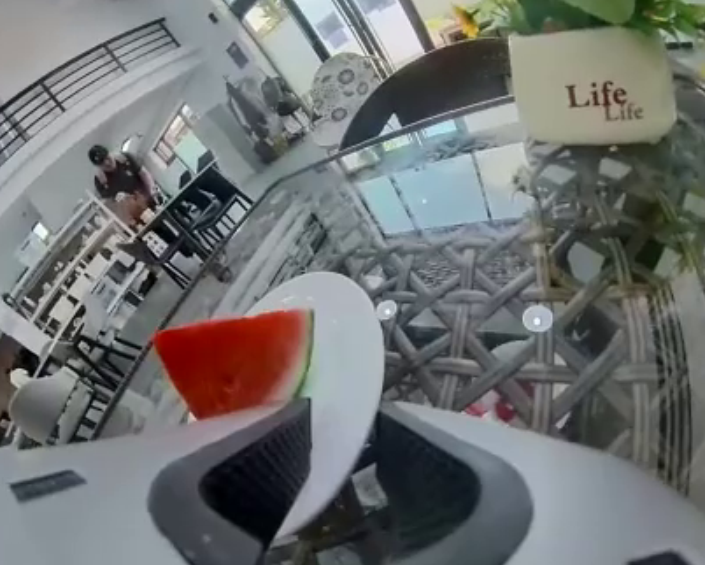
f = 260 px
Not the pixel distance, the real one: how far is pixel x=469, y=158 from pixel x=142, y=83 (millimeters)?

4771 mm

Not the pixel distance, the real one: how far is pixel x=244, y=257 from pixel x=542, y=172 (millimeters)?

332 mm

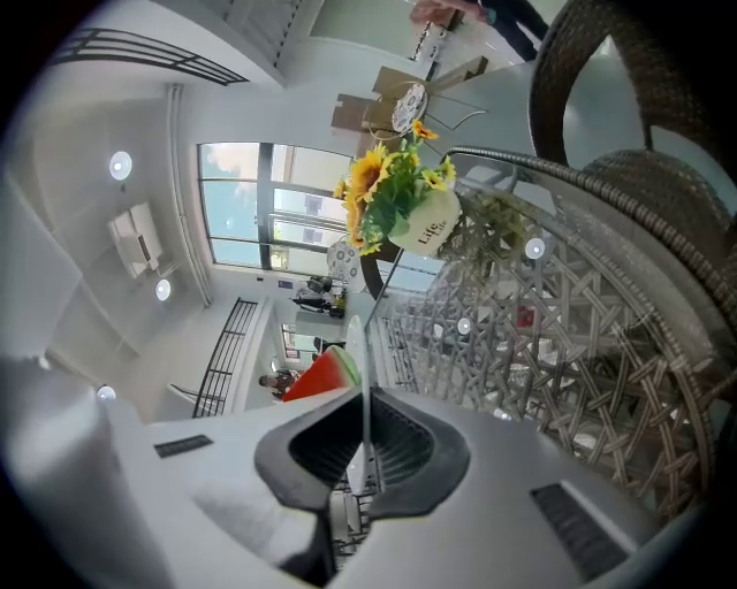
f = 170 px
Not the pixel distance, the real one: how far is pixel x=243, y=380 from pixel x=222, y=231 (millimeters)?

3674 mm

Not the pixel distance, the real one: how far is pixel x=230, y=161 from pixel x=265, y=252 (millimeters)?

2345 mm

